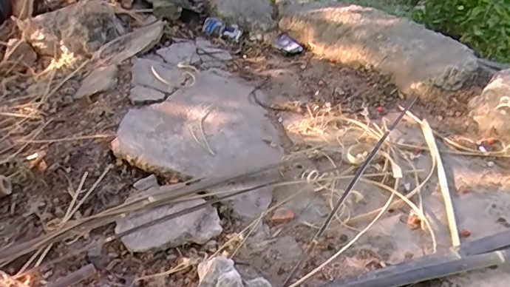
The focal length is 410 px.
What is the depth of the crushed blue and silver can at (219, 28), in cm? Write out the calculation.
Endpoints: (203, 25), (242, 34)
True span: about 15.9 cm
Span in the image = sqrt((242 - 203)^2 + (34 - 25)^2) = 40 px
Distance = focal length * true span / span in the image = 410 * 15.9 / 40 = 163.0 cm
